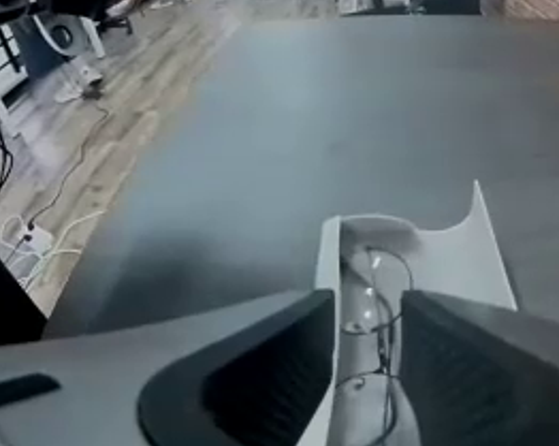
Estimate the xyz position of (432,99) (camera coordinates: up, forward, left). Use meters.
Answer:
(0.125, 0.289, -0.157)

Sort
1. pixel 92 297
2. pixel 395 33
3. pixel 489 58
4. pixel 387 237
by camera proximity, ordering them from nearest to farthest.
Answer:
pixel 387 237 < pixel 92 297 < pixel 489 58 < pixel 395 33

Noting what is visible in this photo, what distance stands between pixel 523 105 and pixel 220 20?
331.2 centimetres

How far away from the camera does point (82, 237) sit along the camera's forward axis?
134.2 cm

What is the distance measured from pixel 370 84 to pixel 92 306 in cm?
33.1

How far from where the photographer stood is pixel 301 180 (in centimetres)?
26.0

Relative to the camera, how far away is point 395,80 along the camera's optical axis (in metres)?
0.325

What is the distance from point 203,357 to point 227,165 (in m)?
0.231

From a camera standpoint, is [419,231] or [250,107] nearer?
[419,231]

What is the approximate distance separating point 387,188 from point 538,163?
13.6cm

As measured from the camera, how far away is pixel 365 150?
265 mm

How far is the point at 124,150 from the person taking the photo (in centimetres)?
167.3

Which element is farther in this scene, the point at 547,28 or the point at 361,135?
the point at 547,28

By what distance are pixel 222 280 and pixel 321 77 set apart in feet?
0.853

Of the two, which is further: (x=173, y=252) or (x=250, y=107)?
(x=250, y=107)

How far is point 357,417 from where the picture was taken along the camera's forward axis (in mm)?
155

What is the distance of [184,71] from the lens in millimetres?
2163

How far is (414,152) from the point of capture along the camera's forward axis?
25.1 cm

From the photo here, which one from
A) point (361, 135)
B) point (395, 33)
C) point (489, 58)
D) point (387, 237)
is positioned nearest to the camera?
point (387, 237)

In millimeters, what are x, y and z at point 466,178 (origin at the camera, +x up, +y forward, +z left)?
(30, 222, -145)

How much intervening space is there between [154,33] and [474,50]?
3.473 metres

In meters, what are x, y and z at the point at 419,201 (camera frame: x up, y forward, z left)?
(0.013, 0.222, -0.101)

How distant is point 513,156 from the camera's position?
22.1 cm
